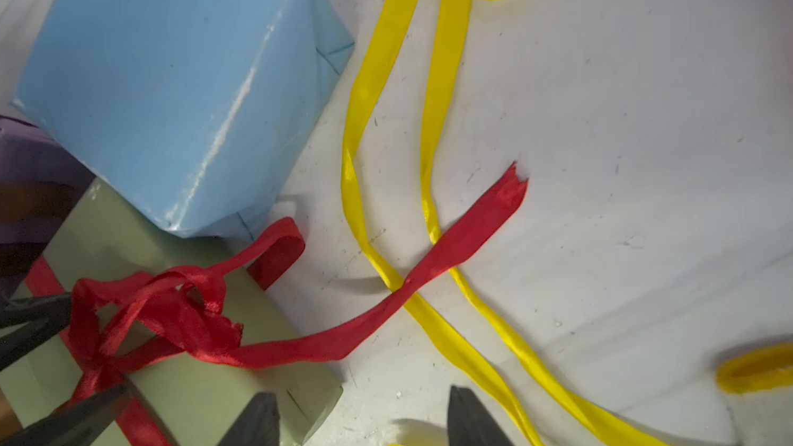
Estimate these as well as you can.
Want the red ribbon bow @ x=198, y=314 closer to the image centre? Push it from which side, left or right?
Left

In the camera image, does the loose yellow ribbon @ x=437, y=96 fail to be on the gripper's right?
No

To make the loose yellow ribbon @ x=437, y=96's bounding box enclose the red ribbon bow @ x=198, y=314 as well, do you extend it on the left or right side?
Left

